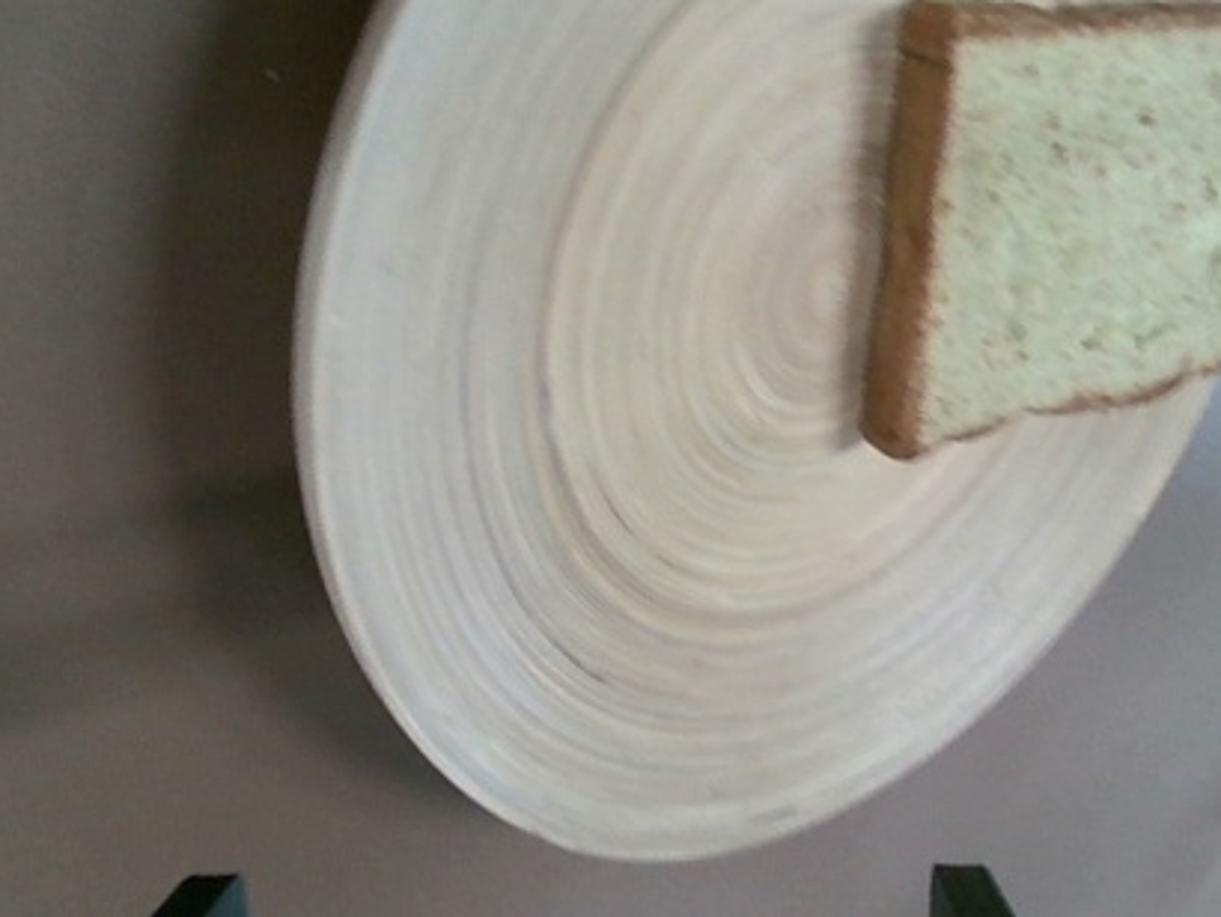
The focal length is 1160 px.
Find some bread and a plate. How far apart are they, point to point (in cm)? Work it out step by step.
Bread: pixel (1112, 174), depth ≈ 29.6 cm
Plate: pixel (641, 593), depth ≈ 28.9 cm
Gap across the image ≈ 16.2 cm
Depth gap = 29.6 - 28.9 = 0.7 cm
Total distance = sqrt(gap across the image^2 + depth gap^2) = sqrt(16.2^2 + 0.7^2) = 16.2 cm
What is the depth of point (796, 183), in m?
0.276
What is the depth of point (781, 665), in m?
0.327
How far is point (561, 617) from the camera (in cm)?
26.8
